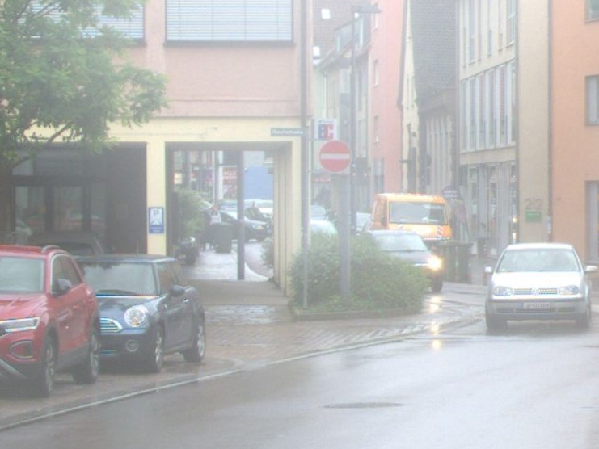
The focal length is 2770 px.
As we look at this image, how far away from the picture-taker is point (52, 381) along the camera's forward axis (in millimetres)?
28792

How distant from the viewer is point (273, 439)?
2229cm

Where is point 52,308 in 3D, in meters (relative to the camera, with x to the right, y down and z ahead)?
(-2.54, 0.86, 28.79)

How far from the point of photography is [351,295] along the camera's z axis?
164ft

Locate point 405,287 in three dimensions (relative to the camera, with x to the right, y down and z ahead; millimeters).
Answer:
(1898, 1118, 49807)

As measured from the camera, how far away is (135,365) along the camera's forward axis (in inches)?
1379

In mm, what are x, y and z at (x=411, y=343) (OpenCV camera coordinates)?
(2043, 2149, 50234)

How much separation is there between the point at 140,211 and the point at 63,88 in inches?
938

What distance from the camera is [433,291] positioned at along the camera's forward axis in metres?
50.7

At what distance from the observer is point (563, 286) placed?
4606 cm

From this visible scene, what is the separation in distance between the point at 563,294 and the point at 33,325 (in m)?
18.7

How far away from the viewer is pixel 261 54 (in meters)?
52.0

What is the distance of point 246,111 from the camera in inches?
2045

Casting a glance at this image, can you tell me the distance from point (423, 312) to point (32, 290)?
21.3 metres

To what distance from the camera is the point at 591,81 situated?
256 feet
